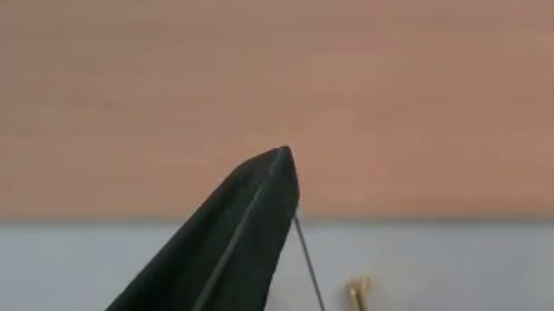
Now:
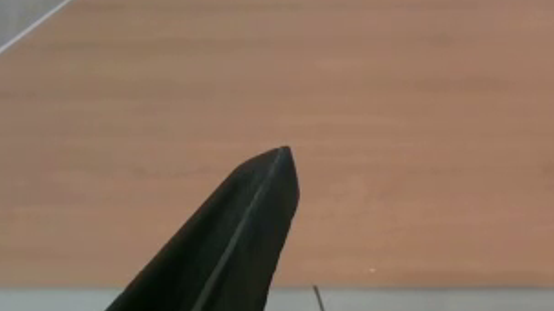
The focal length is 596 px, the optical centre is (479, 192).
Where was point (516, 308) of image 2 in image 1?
[518, 241]
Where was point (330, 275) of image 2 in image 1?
[313, 202]
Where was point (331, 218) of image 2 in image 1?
[315, 148]
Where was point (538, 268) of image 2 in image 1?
[542, 195]
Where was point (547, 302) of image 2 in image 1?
[553, 234]
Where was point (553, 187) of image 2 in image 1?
out of view
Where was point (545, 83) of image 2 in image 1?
[549, 21]
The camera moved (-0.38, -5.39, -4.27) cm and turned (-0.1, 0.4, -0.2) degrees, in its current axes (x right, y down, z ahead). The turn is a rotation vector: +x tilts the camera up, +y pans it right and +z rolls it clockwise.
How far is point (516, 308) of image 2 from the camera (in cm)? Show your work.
In image 1: (518, 241)
Lens distortion: small
Without the rotation = (518, 241) rotated by (0.1, -0.4, 0.2) degrees = (514, 240)
Shift in y = 240 - 308 = -68 px
Pixels from centre = 240 - 192 = 48 px
Depth = (focal length * move down - pixels from centre * move ahead) / shift = (596 * (-5.39) - 48 * (-4.27)) / (-68) = (-3212.44 - (-204.96)) / (-68) = -3007.48 / (-68) = 44.2 cm
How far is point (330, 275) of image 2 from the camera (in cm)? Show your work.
In image 1: (313, 202)
Lens distortion: small
Without the rotation = (313, 202) rotated by (0.1, -0.4, 0.2) degrees = (308, 200)
Shift in y = 200 - 275 = -75 px
Pixels from centre = 200 - 192 = 8 px
Depth = (focal length * move down - pixels from centre * move ahead) / shift = (596 * (-5.39) - 8 * (-4.27)) / (-75) = (-3212.44 - (-34.16)) / (-75) = -3178.28 / (-75) = 42.4 cm
